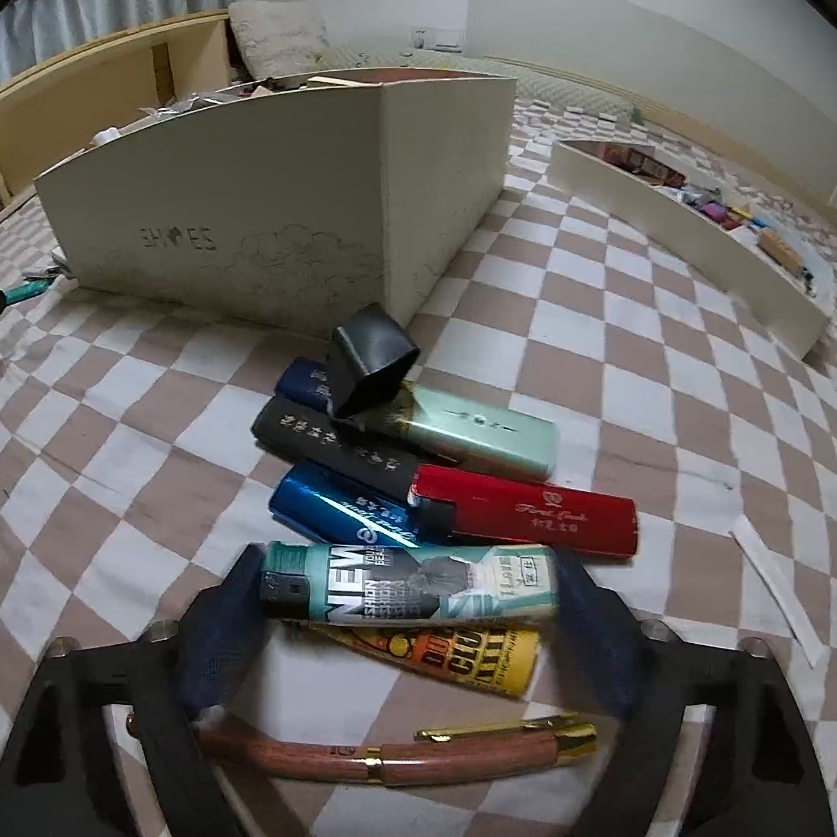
Of the two, the wooden pen located at (400,760) and the white box located at (252,213), which one is farther back?
Answer:
white box
13 millimetres wide hole, the black cap located at (371,361) pass or not
(yes/no)
Answer:
no
I'm trying to tell which is farther from the camera, the black cap located at (371,361) or the yellow lighter located at (458,657).
Answer:
black cap
